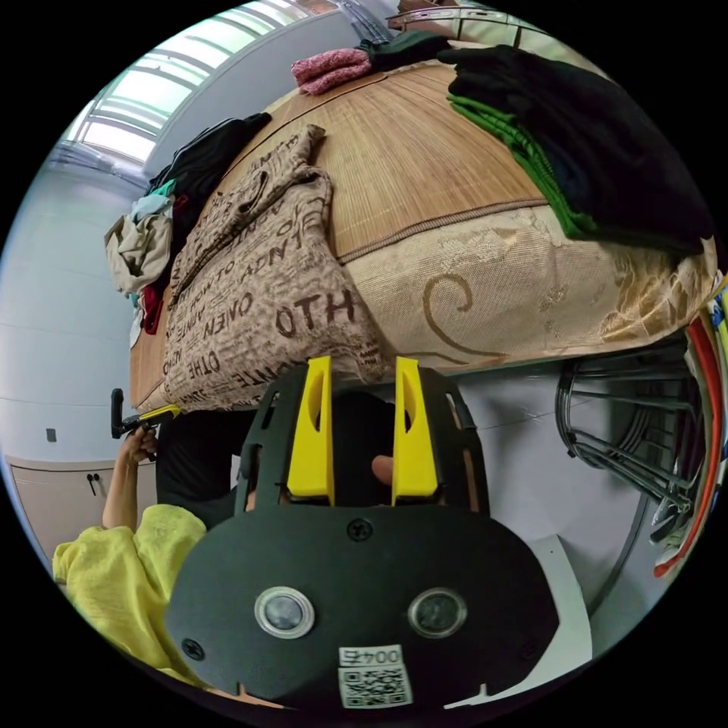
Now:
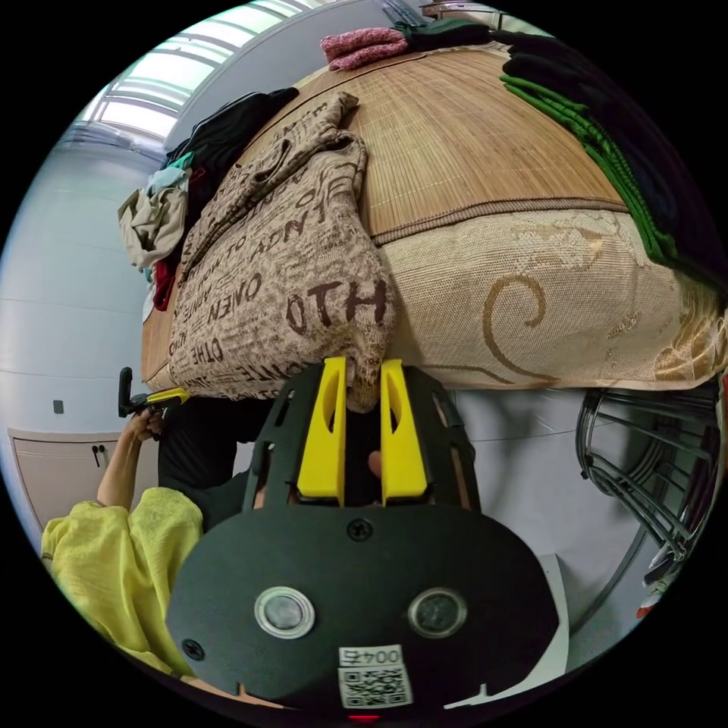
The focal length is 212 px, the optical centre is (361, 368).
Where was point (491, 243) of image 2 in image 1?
[422, 253]
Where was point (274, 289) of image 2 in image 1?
[264, 304]
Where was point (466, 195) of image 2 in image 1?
[405, 218]
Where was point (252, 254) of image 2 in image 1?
[242, 276]
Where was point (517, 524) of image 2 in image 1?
[511, 508]
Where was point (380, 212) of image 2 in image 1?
[342, 238]
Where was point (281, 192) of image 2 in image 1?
[263, 221]
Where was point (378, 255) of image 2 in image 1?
[342, 271]
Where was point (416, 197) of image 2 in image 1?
[369, 224]
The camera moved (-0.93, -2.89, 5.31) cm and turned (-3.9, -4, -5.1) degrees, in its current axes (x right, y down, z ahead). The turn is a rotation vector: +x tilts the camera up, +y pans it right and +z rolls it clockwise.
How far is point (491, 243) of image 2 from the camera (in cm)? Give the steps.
In image 1: (422, 253)
Lens distortion: too large to triangulate
Estimated depth ≈ 11.8 cm
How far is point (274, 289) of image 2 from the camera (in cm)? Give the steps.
In image 1: (264, 304)
Lens distortion: too large to triangulate
Estimated depth ≈ 20.9 cm
